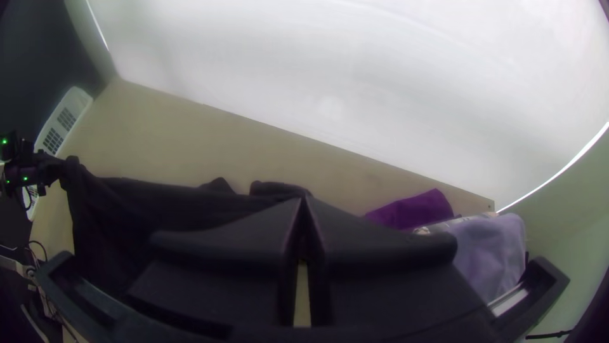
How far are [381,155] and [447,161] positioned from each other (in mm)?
182

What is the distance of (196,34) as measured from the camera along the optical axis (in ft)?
1.45

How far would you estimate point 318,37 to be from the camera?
0.36 meters

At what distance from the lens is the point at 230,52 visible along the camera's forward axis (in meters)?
0.46

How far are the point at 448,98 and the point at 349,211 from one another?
0.29 meters

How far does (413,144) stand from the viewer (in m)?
0.48

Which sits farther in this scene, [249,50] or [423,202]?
[249,50]

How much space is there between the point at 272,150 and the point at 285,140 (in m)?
0.03

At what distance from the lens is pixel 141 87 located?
50.3cm

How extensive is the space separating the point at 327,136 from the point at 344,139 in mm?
46

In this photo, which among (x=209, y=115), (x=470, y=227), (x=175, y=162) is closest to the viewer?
(x=470, y=227)

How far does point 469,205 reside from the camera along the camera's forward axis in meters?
0.34

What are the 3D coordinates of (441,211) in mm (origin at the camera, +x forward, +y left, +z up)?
(300, -226, -110)

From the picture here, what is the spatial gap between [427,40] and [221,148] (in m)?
0.42

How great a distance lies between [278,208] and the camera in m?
0.08

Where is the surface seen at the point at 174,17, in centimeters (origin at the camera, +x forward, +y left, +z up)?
(41.2, 33.3, 32.8)

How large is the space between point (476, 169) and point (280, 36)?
1.912 feet

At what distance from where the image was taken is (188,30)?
1.434 feet

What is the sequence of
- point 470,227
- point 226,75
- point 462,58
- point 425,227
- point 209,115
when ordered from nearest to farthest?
point 470,227
point 425,227
point 462,58
point 209,115
point 226,75

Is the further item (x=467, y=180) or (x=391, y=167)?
(x=467, y=180)

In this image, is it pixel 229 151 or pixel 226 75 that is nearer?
pixel 229 151

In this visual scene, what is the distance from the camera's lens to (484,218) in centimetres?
17.6

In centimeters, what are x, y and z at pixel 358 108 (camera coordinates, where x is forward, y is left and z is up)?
(46.2, -11.7, 8.2)
